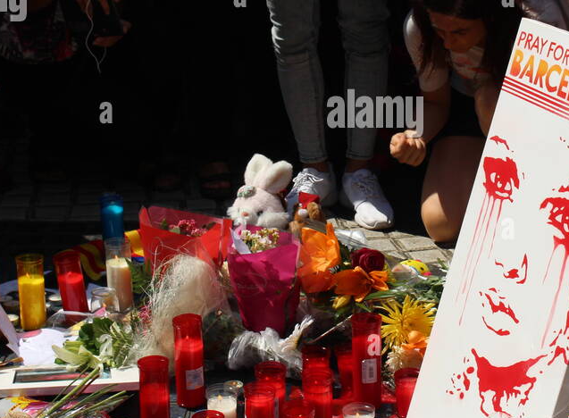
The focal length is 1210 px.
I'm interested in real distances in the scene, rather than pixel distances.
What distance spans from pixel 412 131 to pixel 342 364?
1221 millimetres

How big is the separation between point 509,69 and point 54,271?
2186mm

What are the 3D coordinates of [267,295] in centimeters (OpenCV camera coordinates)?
(-5, 28, 392)

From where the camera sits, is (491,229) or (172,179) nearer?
(491,229)

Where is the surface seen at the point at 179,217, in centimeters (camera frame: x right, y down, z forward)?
(-37, 3, 434)

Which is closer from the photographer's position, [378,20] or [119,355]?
[119,355]

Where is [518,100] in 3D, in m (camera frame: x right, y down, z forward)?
(0.63, -0.29, 3.24)

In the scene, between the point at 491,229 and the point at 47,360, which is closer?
the point at 491,229

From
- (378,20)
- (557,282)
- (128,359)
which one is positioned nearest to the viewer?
(557,282)

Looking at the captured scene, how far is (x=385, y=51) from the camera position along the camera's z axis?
5161 millimetres

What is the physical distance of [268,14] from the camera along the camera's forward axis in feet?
18.6

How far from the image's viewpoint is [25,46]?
5505 mm

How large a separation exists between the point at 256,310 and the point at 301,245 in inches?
14.1

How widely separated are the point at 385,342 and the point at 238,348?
1.52 feet

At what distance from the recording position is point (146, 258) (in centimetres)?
424

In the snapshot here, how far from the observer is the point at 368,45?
201 inches

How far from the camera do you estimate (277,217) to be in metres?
4.43

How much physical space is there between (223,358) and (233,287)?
232 millimetres

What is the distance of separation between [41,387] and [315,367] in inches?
34.0

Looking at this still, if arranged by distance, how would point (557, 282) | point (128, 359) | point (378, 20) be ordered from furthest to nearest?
point (378, 20)
point (128, 359)
point (557, 282)

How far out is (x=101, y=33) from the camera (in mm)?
5402

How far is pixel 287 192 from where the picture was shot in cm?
537

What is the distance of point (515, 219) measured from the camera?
3204 millimetres
